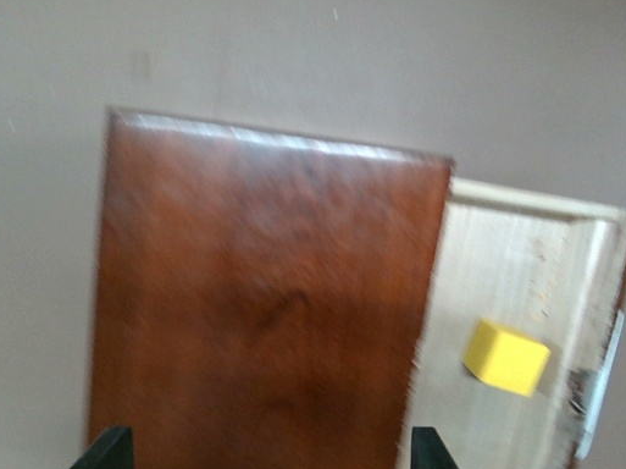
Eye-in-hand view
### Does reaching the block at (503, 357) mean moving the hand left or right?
right

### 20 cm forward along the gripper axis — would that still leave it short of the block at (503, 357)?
yes

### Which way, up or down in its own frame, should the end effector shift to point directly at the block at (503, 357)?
down

